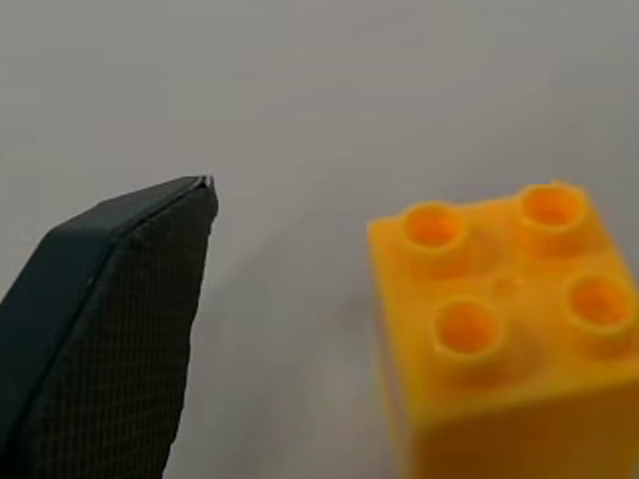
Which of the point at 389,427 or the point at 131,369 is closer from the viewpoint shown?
the point at 131,369

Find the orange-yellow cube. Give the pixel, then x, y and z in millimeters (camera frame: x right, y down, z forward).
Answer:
(515,363), at (23, 14, 91)

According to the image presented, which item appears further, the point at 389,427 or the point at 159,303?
the point at 389,427

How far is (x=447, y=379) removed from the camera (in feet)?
0.297

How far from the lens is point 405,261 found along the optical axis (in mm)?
102

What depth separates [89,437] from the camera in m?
0.069

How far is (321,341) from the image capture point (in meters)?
0.128

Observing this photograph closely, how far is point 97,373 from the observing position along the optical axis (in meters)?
0.070

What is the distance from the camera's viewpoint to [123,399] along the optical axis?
0.247 feet

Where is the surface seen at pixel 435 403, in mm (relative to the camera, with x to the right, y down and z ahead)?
(13, 18, 89)

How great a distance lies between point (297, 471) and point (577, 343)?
4.7cm

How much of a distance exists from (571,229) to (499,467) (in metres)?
0.031

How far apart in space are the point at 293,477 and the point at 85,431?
5.4 centimetres

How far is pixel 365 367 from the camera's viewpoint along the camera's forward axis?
0.411 feet

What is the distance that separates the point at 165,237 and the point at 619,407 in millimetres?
56

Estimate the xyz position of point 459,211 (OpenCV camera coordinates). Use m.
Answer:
(0.019, -0.004, 0.105)

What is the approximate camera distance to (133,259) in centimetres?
7.7
